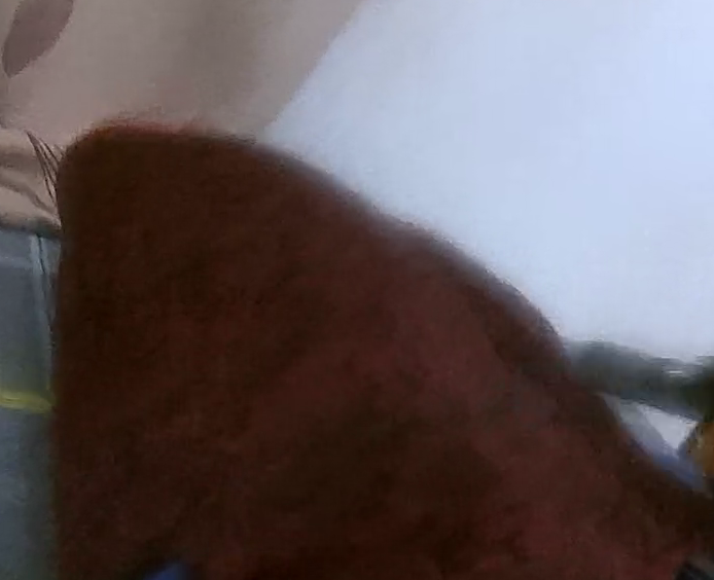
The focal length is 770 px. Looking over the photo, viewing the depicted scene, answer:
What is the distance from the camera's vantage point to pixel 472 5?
0.506 m

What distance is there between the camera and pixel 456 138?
1.834 ft

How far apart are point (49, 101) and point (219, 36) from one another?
106 mm

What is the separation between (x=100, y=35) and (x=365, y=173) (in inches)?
8.55

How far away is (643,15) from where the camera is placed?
560mm

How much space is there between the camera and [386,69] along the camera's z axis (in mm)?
511

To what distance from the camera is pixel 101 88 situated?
428 millimetres

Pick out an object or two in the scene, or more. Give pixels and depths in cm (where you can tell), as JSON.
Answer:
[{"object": "dark red knitted garment", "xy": [337, 440]}, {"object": "white wall", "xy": [646, 111], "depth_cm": 60.9}]

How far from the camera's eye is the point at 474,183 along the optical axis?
0.584m

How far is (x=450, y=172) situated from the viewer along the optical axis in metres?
0.573

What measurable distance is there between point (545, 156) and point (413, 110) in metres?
0.129

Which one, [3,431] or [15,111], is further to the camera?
[15,111]

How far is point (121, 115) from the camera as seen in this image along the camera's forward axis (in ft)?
1.442

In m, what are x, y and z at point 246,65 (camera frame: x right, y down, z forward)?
(-0.066, -0.132, 0.434)

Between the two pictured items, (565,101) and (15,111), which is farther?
(565,101)

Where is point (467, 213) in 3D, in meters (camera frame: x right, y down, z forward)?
(0.086, -0.061, 0.597)

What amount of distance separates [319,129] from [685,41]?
32.6cm
